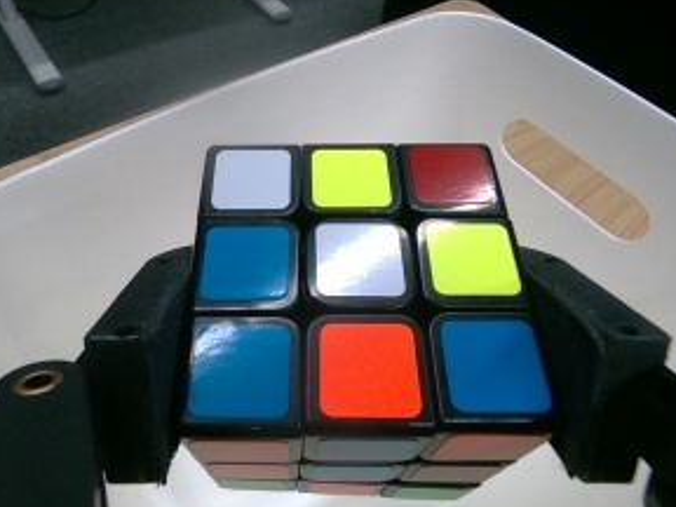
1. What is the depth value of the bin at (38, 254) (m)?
Around 0.173 m.
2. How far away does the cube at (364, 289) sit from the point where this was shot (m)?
It's roughly 0.079 m from the lens.
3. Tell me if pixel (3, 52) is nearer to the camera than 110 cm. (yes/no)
no
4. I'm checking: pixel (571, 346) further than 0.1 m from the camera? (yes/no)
no
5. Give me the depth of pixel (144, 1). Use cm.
164.6 cm or so.
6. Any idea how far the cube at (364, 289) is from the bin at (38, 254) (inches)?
Around 5.7 in, point to point.
